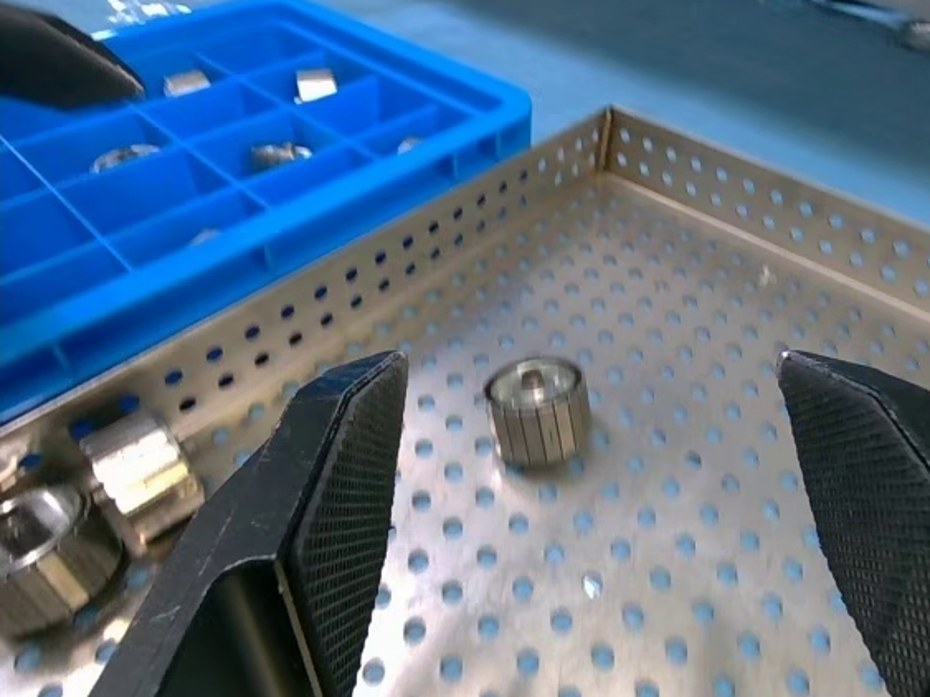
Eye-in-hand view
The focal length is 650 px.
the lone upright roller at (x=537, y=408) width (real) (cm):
3
